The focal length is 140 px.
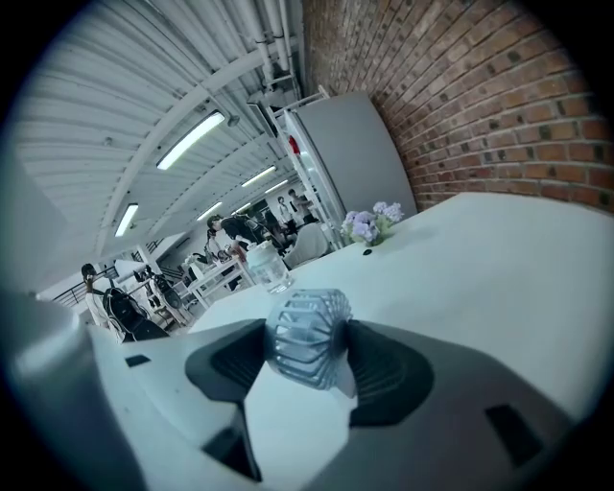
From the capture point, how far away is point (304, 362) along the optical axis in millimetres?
73

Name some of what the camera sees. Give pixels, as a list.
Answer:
- counter (480,258)
- small pale-blue ribbed plastic fan (310,330)

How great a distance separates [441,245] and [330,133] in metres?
0.848

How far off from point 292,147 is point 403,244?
1.063 metres

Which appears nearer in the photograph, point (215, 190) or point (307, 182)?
point (307, 182)

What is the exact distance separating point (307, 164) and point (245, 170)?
4171 mm

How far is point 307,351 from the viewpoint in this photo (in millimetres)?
74

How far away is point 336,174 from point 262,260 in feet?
2.285

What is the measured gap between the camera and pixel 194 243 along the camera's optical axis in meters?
4.584

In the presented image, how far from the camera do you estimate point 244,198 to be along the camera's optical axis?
14.585ft

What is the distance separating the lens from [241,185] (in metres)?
4.295

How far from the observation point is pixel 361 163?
783 mm

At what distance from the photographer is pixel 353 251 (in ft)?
1.457

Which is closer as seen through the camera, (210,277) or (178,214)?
(210,277)

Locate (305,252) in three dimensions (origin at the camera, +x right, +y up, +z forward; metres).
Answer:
(-0.018, -0.039, 1.249)

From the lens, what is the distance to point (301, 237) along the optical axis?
4.053 ft

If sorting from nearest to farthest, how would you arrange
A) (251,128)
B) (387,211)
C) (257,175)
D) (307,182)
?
1. (387,211)
2. (307,182)
3. (251,128)
4. (257,175)

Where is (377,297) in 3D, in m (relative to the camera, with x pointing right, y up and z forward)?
(0.125, -0.089, 0.237)
